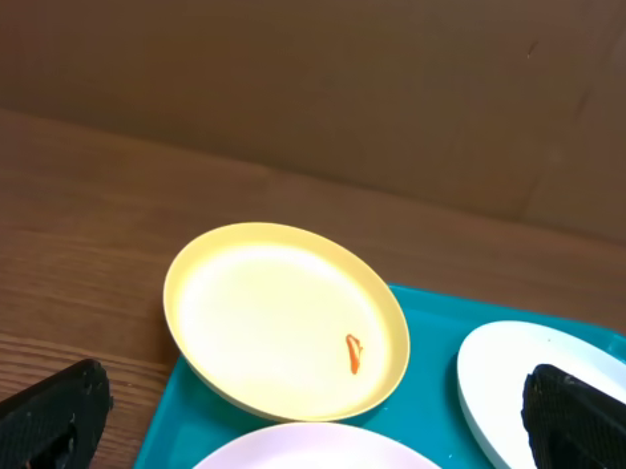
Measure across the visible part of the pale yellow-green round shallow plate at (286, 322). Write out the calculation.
Real size ≈ 17.8 cm
Edges: (168, 322), (404, 322)
Apparent size = 404 - 168 = 236 px
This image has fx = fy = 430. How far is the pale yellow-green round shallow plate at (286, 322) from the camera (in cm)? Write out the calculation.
Distance from the camera = focal length × real size / apparent size = 430 × 17.8 / 236 = 32.4 cm
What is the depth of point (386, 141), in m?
0.59
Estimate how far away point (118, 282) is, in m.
0.35
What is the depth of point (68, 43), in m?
0.56
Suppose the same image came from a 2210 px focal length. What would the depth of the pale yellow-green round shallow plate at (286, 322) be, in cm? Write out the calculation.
Distance from the camera = focal length × real size / apparent size = 2210 × 17.8 / 236 = 166.7 cm
